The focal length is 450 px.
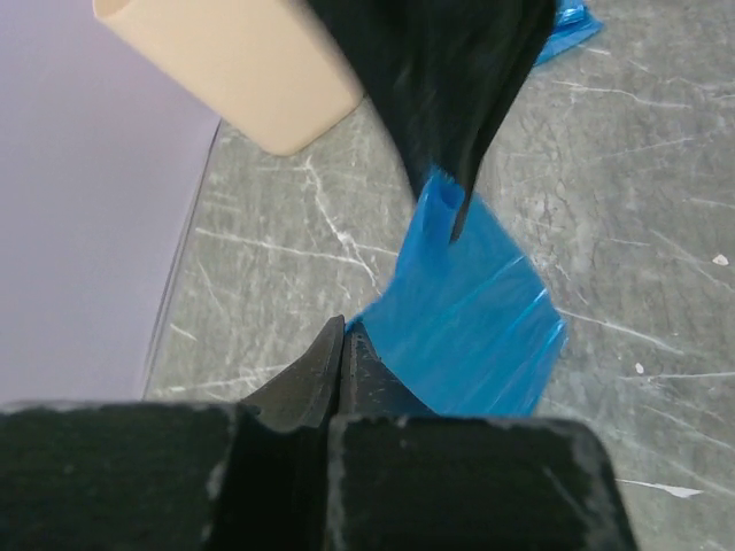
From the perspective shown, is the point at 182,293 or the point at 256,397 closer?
the point at 256,397

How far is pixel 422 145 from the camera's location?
118 millimetres

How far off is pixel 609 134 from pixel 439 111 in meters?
0.40

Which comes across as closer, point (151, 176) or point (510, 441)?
point (510, 441)

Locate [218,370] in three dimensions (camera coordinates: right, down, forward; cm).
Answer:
(-18.5, 11.5, 56.4)

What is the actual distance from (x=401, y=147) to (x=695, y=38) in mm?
468

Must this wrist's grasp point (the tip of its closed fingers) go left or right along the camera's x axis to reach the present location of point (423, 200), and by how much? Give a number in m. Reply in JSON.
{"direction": "right", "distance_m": 0.023}

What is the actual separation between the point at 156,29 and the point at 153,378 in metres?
0.43

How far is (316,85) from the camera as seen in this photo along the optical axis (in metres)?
0.55

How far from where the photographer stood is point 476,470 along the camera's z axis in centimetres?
3.2

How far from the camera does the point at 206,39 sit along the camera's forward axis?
45.8 centimetres

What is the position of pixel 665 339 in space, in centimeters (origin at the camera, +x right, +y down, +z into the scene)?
(23.6, 4.8, 35.0)

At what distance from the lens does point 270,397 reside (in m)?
0.08

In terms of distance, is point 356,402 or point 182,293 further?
point 182,293

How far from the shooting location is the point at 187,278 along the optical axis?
656 millimetres

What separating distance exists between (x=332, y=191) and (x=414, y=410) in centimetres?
52.0

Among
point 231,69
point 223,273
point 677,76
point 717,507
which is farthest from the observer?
point 223,273

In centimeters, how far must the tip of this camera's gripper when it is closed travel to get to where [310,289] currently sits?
39.4

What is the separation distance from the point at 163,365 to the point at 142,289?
4.84 inches

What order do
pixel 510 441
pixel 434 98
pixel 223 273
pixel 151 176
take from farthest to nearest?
pixel 151 176
pixel 223 273
pixel 434 98
pixel 510 441

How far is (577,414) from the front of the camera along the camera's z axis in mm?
362

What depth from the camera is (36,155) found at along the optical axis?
20.93 inches

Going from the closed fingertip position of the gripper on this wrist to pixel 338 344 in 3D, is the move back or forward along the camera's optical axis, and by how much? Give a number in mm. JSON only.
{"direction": "back", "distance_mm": 30}

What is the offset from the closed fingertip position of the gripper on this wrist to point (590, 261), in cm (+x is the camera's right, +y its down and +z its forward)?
(20.6, -3.3, 24.8)

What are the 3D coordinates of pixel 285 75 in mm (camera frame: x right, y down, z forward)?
(-95, -239, 525)

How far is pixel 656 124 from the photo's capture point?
1.348ft

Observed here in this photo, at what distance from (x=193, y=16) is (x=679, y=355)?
52.6cm
